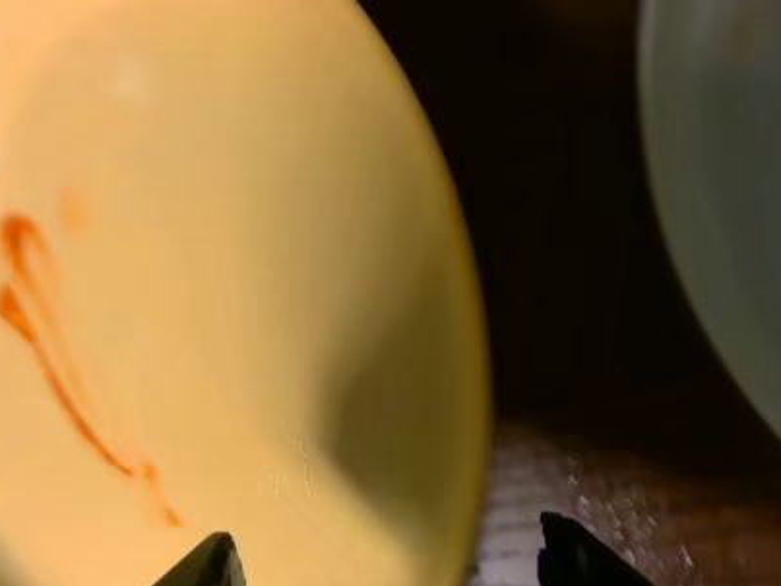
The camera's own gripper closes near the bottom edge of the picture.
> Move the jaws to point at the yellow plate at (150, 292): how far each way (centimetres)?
5.1 to the left / 2.4 up
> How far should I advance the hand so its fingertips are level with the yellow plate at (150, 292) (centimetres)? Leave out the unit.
6.1
